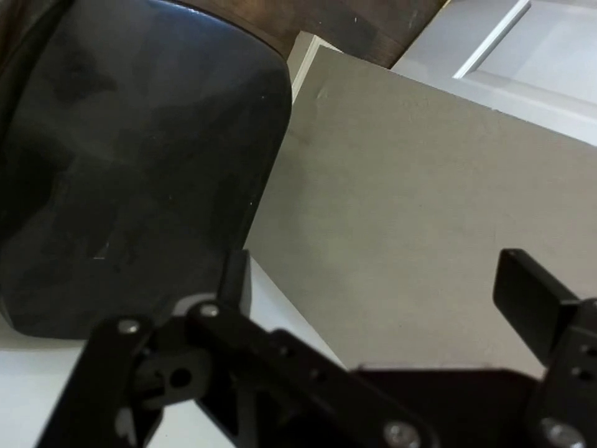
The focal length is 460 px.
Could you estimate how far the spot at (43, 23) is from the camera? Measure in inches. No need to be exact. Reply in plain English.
The spot at (43, 23) has a depth from the camera of 15 in.

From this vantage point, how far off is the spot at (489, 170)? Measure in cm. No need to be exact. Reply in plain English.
Looking through the camera, the spot at (489, 170) is about 73 cm away.

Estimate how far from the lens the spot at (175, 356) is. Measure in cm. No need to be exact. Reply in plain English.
The depth of the spot at (175, 356) is 11 cm.

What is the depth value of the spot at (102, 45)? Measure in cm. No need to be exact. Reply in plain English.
Measured from the camera, the spot at (102, 45) is 40 cm away.

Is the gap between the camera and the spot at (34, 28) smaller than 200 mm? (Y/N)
N

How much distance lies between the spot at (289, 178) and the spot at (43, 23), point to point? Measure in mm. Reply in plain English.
The estimated distance from the spot at (43, 23) to the spot at (289, 178) is 720 mm.

